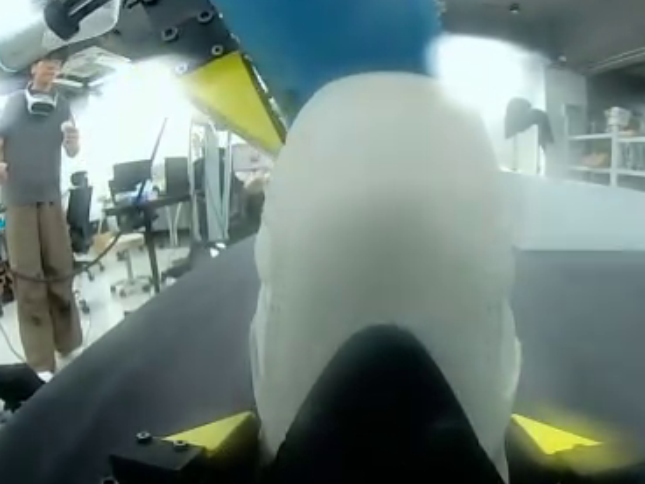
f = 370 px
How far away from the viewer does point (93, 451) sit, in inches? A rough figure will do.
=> Point (93, 451) sits about 5 in away.
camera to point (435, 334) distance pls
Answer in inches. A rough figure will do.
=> 3 in from the camera.
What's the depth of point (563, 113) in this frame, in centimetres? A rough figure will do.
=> 400 cm.
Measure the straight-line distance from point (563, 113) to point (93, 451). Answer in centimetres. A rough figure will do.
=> 541 cm
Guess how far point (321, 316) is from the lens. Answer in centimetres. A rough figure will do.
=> It's 8 cm away.
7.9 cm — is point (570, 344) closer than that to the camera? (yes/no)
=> no
